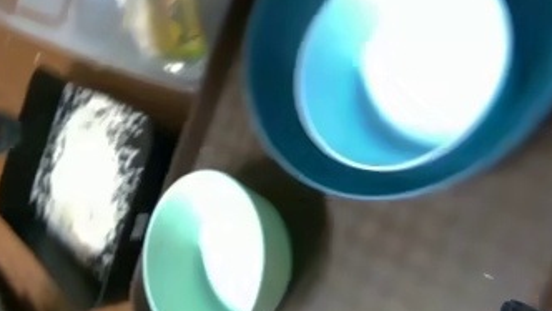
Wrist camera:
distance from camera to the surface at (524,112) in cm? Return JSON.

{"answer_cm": 26}

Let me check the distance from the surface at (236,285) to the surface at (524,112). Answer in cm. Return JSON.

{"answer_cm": 23}

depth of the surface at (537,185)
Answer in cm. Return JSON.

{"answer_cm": 29}

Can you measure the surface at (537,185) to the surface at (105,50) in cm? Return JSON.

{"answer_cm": 45}

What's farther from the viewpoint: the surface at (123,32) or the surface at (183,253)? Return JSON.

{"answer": "surface at (123,32)"}

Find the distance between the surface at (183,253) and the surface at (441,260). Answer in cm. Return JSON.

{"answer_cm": 20}

